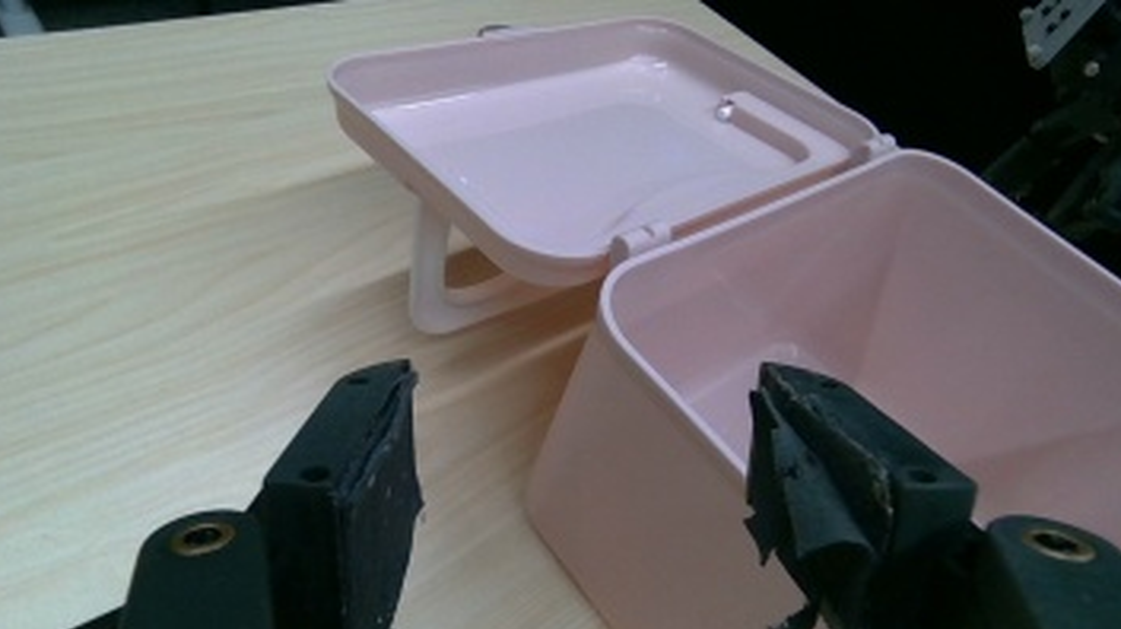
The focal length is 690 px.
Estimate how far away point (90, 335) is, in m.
0.300
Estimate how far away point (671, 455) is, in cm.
19.6
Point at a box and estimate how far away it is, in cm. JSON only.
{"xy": [852, 265], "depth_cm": 33.5}
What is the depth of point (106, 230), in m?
0.335
